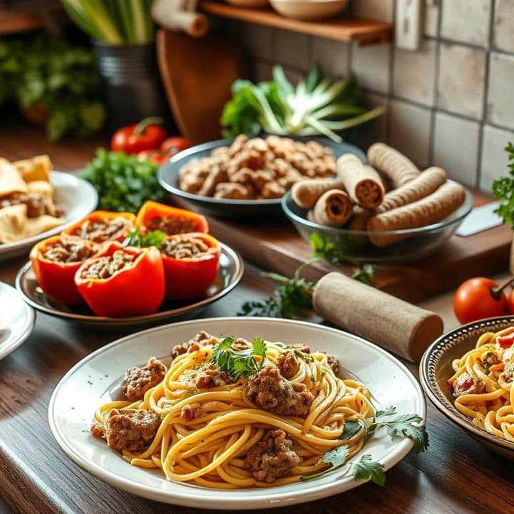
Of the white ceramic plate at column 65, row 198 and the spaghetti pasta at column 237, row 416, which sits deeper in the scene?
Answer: Probably the white ceramic plate.
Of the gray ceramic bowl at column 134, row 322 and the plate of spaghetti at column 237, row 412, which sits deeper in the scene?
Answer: Probably the gray ceramic bowl.
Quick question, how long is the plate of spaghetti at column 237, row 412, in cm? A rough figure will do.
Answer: It comes to about 29 cm.
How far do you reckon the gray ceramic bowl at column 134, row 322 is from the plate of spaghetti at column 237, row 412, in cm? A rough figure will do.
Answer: approx 21 cm
